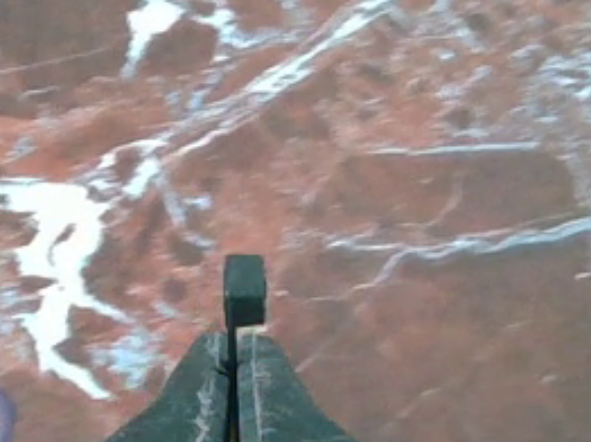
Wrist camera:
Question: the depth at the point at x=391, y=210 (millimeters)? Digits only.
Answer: 332

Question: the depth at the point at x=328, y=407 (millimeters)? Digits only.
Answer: 294

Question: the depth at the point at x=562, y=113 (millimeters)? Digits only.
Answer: 360

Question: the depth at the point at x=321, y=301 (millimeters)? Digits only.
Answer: 312

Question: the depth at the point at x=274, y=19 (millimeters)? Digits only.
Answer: 367

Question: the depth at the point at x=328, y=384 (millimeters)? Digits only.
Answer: 298

